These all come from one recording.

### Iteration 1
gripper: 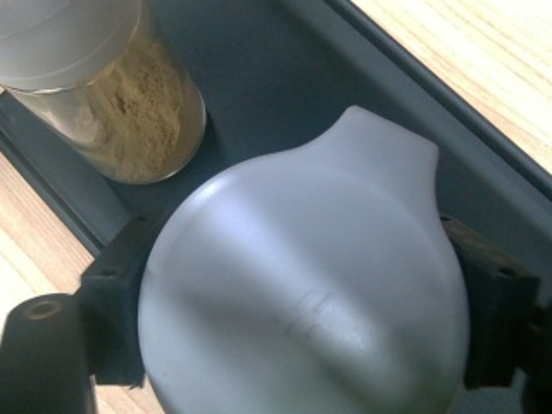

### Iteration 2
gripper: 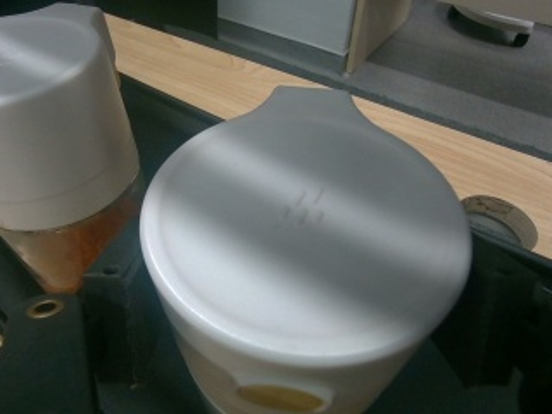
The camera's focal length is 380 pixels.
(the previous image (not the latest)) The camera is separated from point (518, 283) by 7.7 cm.
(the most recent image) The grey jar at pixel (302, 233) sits 7.4 cm from the camera.
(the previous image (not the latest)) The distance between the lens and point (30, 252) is 24.6 cm.
